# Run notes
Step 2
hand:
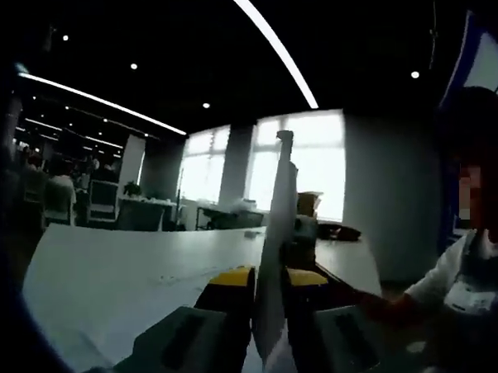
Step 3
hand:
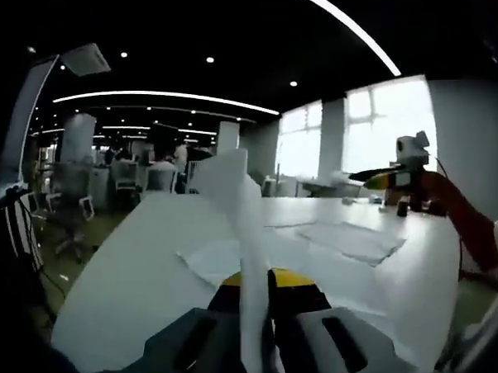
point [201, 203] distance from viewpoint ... 0.83 m.
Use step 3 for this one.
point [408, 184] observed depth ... 0.22 m.
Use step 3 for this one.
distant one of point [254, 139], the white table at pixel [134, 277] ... Point [254, 139].
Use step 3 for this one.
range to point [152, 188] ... 1.99 m.
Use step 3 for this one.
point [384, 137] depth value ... 2.02 m.
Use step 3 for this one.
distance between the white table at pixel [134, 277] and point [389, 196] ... 1.89 m.
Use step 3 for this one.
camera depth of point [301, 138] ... 3.96 m.
